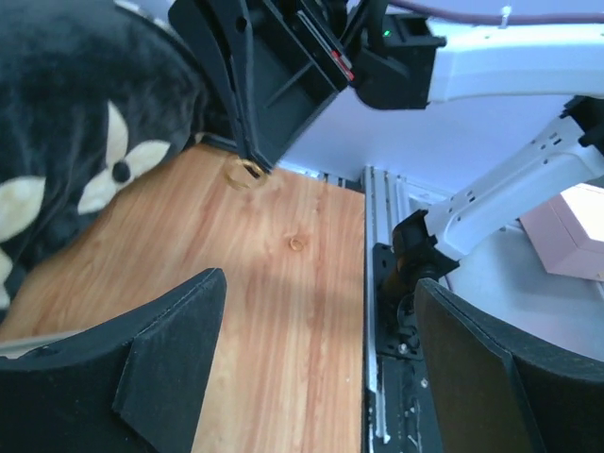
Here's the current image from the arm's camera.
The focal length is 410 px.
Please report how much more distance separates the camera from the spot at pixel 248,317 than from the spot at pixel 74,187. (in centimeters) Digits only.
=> 7
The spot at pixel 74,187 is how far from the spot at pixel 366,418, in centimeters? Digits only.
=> 43
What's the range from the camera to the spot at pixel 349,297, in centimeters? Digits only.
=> 59
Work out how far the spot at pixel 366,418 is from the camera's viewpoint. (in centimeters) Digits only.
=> 48
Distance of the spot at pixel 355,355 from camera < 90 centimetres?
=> Yes.
